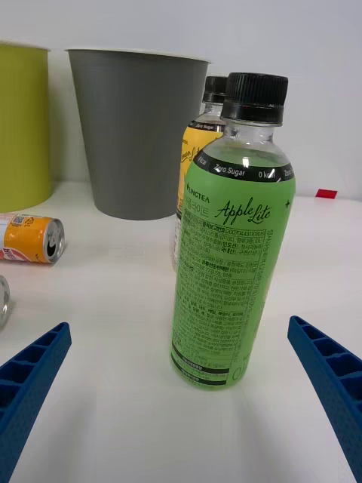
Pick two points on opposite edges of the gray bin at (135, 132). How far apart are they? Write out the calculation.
True size ≈ 22.4 cm
Opposite edges: (125, 218), (138, 53)
Apparent size = sqrt((138 - 125)^2 + (218 - 53)^2) = 166 px
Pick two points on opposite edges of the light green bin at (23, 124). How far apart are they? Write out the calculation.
True size ≈ 22.5 cm
Opposite edges: (26, 46), (26, 207)
Apparent size = 207 - 46 = 161 px
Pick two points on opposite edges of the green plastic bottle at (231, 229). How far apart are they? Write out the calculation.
True size ≈ 5.9 cm
Opposite edges: (181, 221), (283, 238)
Apparent size = sqrt((283 - 181)^2 + (238 - 221)^2) = 103 px
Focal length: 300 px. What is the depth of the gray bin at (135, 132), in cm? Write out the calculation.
Distance from the camera = focal length * true size / apparent size = 300 * 22.4 / 166 = 40.5 cm
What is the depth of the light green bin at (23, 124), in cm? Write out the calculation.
Distance from the camera = focal length * true size / apparent size = 300 * 22.5 / 161 = 41.9 cm
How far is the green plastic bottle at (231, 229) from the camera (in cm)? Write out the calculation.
Distance from the camera = focal length * true size / apparent size = 300 * 5.9 / 103 = 17.2 cm
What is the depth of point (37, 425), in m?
0.188
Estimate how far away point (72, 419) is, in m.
0.193
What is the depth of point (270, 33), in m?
0.485
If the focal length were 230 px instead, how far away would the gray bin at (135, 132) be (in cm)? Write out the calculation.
Distance from the camera = focal length * true size / apparent size = 230 * 22.4 / 166 = 31.0 cm
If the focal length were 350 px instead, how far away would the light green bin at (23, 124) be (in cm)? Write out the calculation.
Distance from the camera = focal length * true size / apparent size = 350 * 22.5 / 161 = 48.9 cm
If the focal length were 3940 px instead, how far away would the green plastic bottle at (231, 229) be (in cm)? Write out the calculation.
Distance from the camera = focal length * true size / apparent size = 3940 * 5.9 / 103 = 225.7 cm
